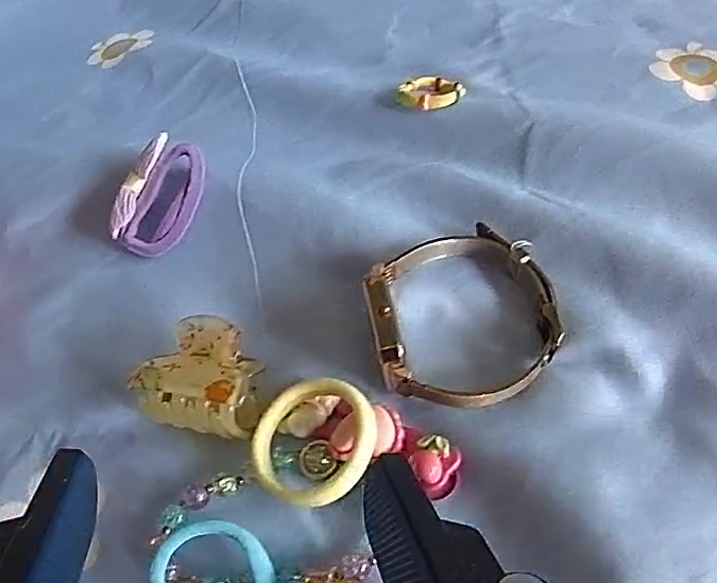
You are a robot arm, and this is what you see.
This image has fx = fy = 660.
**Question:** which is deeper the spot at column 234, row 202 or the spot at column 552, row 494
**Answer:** The spot at column 234, row 202.

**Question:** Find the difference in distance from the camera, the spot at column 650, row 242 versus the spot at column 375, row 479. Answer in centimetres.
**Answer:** ~8.7 cm.

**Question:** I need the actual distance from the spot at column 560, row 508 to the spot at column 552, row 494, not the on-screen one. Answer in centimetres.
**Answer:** ~0.5 cm.

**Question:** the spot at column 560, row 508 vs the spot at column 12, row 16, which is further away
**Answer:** The spot at column 12, row 16.

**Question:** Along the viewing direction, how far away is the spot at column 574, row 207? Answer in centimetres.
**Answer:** ~21.6 cm.

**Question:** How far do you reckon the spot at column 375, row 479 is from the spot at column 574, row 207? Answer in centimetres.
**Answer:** ~13.9 cm.

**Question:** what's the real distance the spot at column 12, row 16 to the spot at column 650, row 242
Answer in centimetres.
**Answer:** ~45.6 cm.

